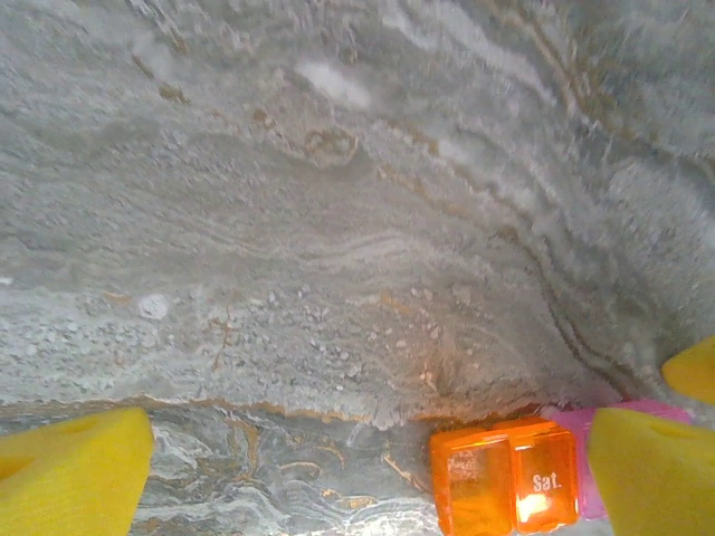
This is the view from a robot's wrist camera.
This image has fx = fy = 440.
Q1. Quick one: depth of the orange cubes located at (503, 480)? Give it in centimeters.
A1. Approximately 17.2 centimeters.

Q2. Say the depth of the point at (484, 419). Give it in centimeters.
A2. Looks like 19.5 centimeters.

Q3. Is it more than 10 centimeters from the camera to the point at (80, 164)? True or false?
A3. True.

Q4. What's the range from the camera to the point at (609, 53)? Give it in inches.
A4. That's 8.1 inches.

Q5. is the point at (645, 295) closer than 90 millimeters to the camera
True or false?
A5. False.

